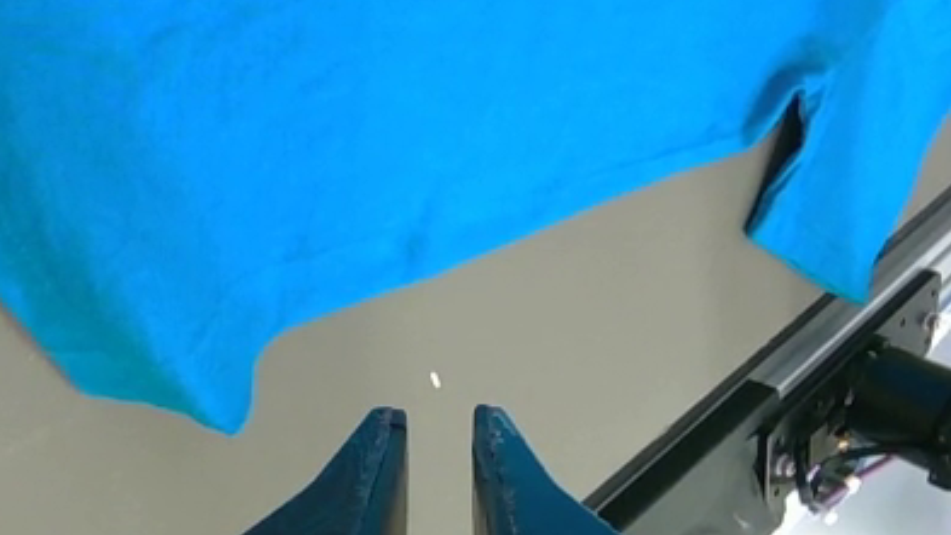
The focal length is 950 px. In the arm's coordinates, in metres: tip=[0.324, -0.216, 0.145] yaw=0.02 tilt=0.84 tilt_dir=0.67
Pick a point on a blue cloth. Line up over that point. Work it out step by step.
Blue cloth: at (233, 27)
Going straight down, the gripper lands at: (166, 272)
Gap right in the image ~ 0.038 m
Gap up in the image ~ 0.048 m
Image right, in the arm's axes = (cos(yaw), sin(yaw)) = (cos(0.02), sin(0.02)) = (1.000, 0.020)
Image up, in the arm's axes = (-sin(yaw), cos(yaw)) = (-0.020, 1.000)
Move = gap right * image right + gap up * image up = 0.038 * (1.000, 0.020) + 0.048 * (-0.020, 1.000) = (0.037, 0.049) m
New position = tip + move = (0.324, -0.216) + (0.037, 0.049) = (0.361, -0.167) m
Length of the move = sqrt(0.037**2 + 0.049**2) = 0.061 m
Already lined up (within 0.02 m)? 0.061 >= 0.02, so no
